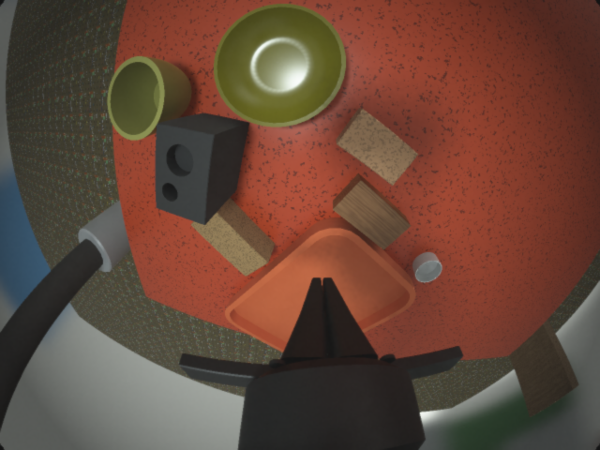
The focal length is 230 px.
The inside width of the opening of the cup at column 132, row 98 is 5.8 cm.
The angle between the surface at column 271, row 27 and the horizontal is 41 deg.
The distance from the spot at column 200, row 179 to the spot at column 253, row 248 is 8.7 cm.
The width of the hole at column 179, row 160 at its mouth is 2.2 cm.
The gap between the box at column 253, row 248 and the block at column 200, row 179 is 0.4 cm.
